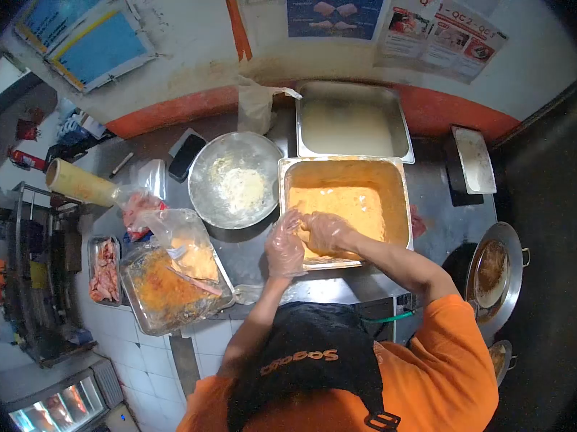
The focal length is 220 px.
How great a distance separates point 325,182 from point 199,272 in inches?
18.20

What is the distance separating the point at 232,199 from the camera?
65.0 centimetres

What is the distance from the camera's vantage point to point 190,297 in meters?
0.626

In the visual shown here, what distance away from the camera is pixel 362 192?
2.150ft

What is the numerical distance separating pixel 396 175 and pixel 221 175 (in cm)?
50.5

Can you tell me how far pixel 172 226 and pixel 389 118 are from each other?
2.344ft

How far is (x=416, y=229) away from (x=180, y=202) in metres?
0.994

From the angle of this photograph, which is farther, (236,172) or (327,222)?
(236,172)

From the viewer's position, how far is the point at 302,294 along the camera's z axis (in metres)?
0.615

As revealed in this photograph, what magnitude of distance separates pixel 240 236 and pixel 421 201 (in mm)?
826

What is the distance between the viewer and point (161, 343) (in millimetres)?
1309

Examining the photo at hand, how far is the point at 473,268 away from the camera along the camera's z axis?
2.019 feet

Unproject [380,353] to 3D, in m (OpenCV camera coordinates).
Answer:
(0.132, 0.196, 0.251)

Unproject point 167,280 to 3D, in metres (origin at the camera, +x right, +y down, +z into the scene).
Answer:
(-0.392, 0.210, 0.621)

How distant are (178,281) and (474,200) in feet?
4.389

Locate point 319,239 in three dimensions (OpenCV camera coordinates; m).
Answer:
(0.074, 0.056, 0.524)

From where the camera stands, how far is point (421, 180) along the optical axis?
91.9 centimetres

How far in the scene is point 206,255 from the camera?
1.901ft

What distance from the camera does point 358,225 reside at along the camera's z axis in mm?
641

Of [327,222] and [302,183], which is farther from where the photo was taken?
[302,183]
